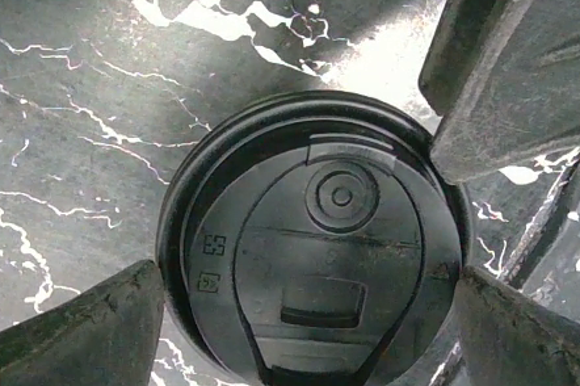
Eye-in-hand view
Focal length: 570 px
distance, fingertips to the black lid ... 1.3 cm
